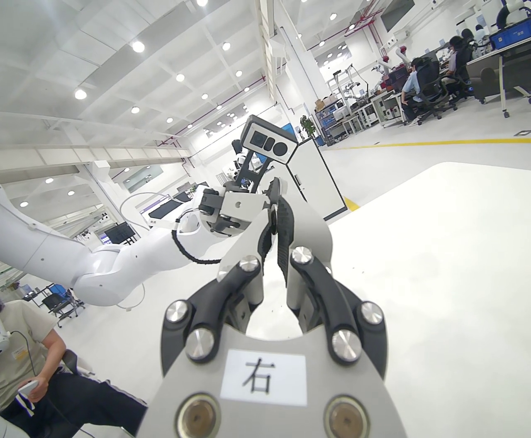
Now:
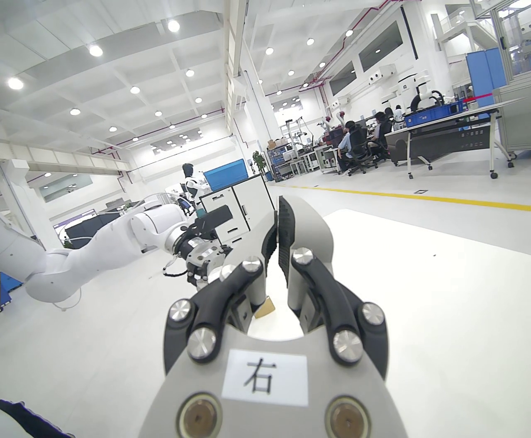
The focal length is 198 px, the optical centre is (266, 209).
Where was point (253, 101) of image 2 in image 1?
[294, 60]
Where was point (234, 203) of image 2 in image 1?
[286, 173]
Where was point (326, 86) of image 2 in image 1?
[377, 22]
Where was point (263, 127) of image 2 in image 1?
[308, 88]
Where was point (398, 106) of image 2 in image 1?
[478, 26]
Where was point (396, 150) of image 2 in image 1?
[482, 83]
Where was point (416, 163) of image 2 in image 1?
[511, 97]
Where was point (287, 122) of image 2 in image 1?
[335, 74]
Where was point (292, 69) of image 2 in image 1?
[333, 11]
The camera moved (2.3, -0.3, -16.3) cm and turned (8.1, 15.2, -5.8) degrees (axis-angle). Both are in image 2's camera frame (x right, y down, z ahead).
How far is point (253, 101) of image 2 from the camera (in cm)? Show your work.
Same point in image 1: (294, 60)
Lens distortion: small
Without the rotation = (294, 60) rotated by (-8.1, -15.2, 5.8) degrees = (253, 102)
Disparity in y = 102 - 101 = 1 px, too small to triangulate
Depth by eye ≈ 478.8 cm
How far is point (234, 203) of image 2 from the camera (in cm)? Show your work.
Same point in image 1: (286, 173)
Lens distortion: small
Without the rotation = (286, 173) rotated by (-8.1, -15.2, 5.8) degrees = (235, 201)
Disparity in y = 201 - 203 = -2 px, too small to triangulate
Depth by eye ≈ 231.9 cm
